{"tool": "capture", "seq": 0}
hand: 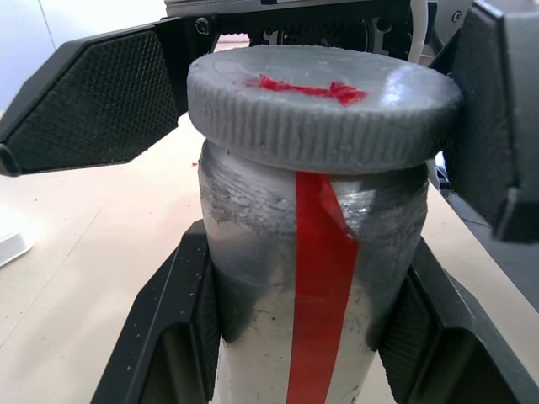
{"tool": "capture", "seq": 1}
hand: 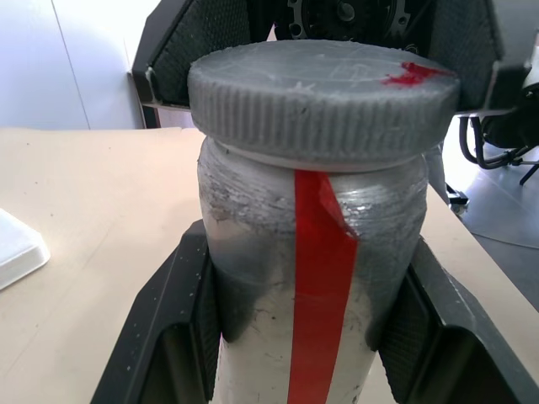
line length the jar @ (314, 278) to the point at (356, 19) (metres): 0.085
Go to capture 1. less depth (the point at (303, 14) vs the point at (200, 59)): point at (200, 59)
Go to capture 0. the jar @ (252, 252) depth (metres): 0.058
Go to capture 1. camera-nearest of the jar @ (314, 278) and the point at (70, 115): jar @ (314, 278)
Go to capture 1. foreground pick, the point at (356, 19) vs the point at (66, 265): point at (356, 19)
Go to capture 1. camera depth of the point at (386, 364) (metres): 0.074
